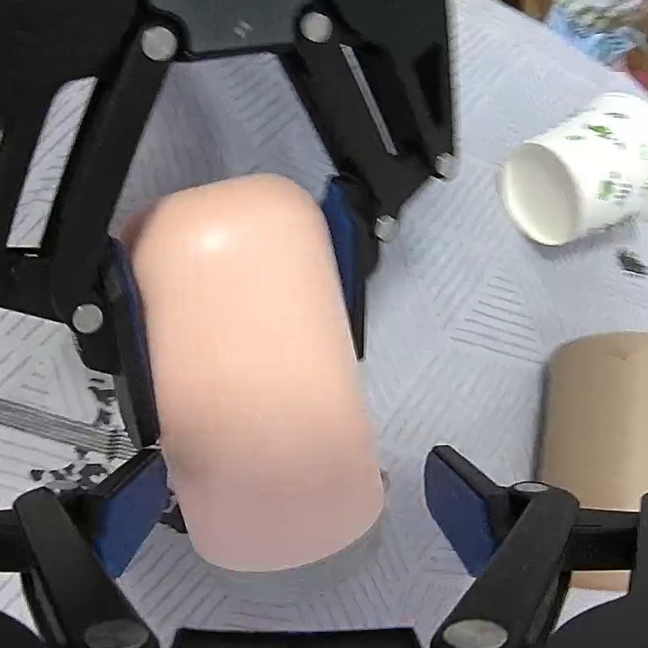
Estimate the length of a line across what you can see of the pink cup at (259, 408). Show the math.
Actual size ~ 9.9 cm
Edge pixels: (210, 184), (295, 568)
Size in the image = sqrt((295 - 210)**2 + (568 - 184)**2) = 393 px
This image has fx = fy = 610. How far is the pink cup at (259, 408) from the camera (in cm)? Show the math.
Distance from the camera = focal length * actual size / size in the image = 610 * 9.9 / 393 = 15.4 cm
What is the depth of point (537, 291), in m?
0.28
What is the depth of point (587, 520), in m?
0.09
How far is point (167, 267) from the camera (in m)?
0.14
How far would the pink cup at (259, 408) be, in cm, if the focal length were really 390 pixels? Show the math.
Distance from the camera = focal length * actual size / size in the image = 390 * 9.9 / 393 = 9.8 cm
